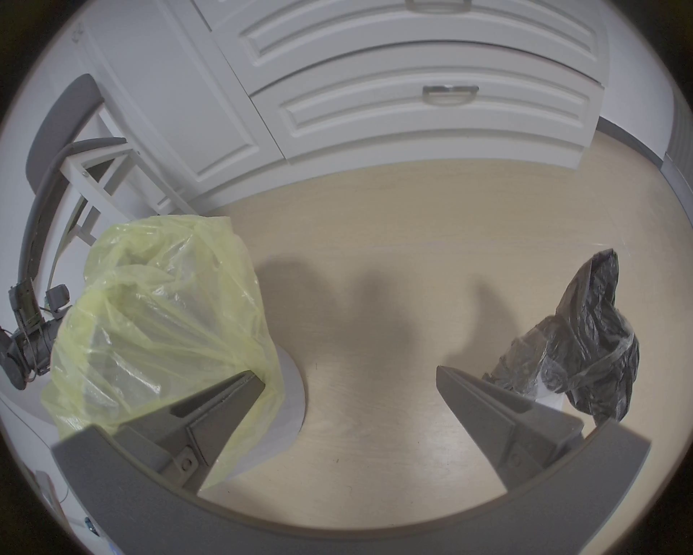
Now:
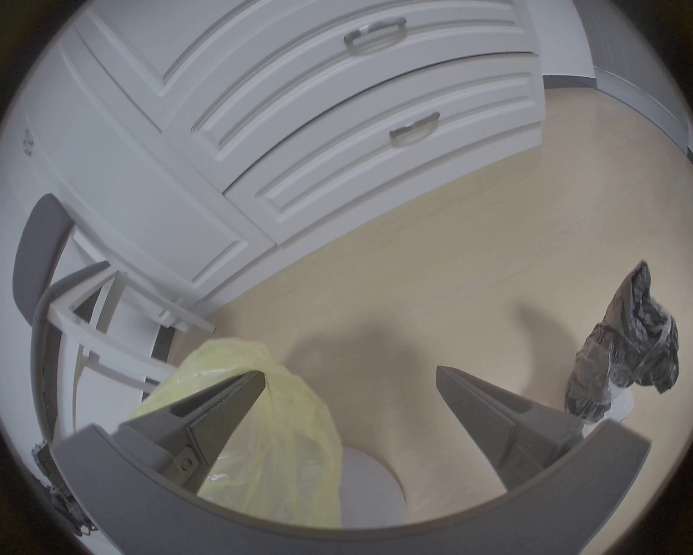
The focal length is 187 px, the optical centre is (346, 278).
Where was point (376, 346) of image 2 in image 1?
[337, 267]
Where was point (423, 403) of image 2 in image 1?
[357, 328]
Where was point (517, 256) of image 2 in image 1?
[498, 239]
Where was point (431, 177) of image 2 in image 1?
[452, 146]
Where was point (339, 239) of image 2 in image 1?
[345, 172]
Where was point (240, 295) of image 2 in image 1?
[238, 200]
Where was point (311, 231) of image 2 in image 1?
[321, 155]
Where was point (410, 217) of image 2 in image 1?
[417, 173]
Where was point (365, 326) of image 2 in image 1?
[335, 249]
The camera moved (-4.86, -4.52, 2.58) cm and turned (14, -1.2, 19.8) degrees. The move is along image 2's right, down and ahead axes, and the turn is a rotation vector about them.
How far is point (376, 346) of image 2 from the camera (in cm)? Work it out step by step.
Same point in image 1: (337, 267)
Lens distortion: small
With the camera's turn undone = (337, 267) rotated by (-14, 1.2, -19.8) degrees = (345, 315)
Shift in x = 345 - 376 = -31 px
Pixels from centre = 345 - 346 = -1 px
Depth = (focal length * move right - pixels from centre * move ahead) / shift = (187 * (-4.86) - (-1) * 2.58) / (-31) = (-908.82 - (-2.58)) / (-31) = -906.24 / (-31) = 29.2 cm
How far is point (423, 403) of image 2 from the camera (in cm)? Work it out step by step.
Same point in image 1: (357, 328)
Lens distortion: too large to triangulate
Depth by eye: about 20.9 cm
